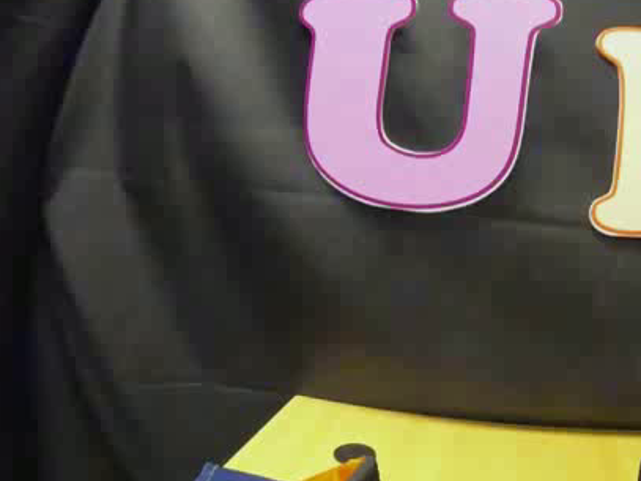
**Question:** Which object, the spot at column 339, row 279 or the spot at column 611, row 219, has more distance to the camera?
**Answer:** spot at column 339, row 279

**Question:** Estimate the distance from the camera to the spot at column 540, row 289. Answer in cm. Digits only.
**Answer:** 59.3

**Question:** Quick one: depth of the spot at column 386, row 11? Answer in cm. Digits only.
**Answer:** 58.4

